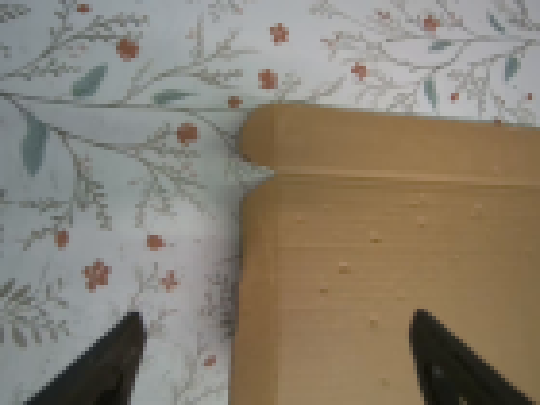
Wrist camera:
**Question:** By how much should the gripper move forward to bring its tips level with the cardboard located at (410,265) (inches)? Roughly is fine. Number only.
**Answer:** 4

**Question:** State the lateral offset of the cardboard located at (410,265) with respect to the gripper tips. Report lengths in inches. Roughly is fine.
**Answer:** 4 right

